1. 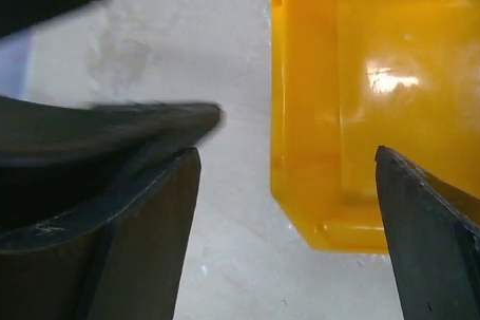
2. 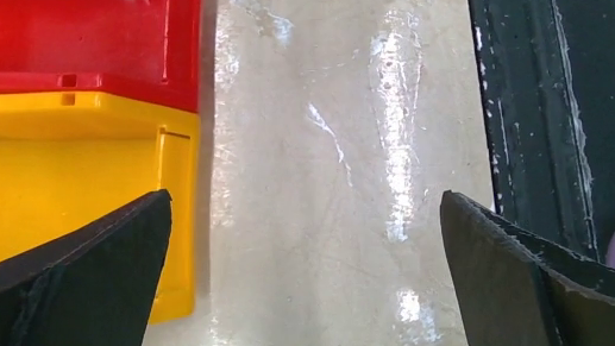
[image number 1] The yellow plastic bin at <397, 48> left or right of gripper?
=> Right
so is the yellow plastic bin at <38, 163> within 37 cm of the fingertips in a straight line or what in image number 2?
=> Yes
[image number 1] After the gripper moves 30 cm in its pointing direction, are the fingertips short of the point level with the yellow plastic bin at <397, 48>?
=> No
